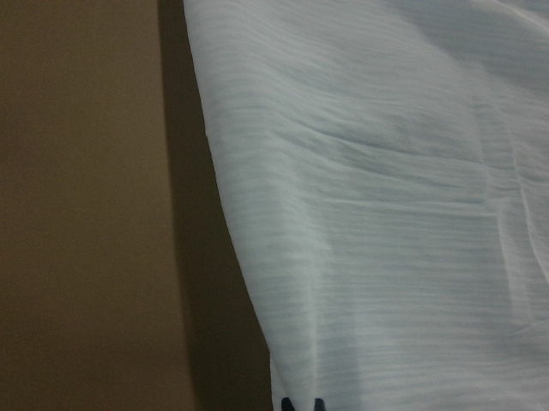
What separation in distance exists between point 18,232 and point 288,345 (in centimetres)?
11.8

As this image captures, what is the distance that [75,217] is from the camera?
0.169 m

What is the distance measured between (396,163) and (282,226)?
85 mm

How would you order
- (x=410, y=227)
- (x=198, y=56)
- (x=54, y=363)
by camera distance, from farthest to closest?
(x=410, y=227)
(x=198, y=56)
(x=54, y=363)

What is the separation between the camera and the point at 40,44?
0.591 feet

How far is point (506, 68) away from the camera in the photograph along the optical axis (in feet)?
0.838

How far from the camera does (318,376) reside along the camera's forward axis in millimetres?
175

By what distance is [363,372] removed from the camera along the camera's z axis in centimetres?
18.2

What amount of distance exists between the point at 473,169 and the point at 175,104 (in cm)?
16.8

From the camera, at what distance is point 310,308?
170 millimetres

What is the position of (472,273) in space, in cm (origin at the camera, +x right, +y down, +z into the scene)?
(10.5, 3.5, 21.3)

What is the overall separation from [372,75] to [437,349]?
14.9 centimetres

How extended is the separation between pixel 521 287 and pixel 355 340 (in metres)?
0.106

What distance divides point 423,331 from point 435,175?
0.084 meters

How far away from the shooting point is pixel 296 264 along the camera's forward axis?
16.4 centimetres

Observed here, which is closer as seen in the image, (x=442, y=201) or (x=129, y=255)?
(x=129, y=255)

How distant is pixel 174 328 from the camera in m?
0.170

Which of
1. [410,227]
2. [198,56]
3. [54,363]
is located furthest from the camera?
[410,227]

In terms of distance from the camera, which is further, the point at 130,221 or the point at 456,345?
the point at 456,345

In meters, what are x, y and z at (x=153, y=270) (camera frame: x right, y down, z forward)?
(-0.053, 0.027, 0.173)

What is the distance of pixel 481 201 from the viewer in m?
0.225

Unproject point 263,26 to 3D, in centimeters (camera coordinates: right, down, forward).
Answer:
(-0.6, -9.2, 20.2)
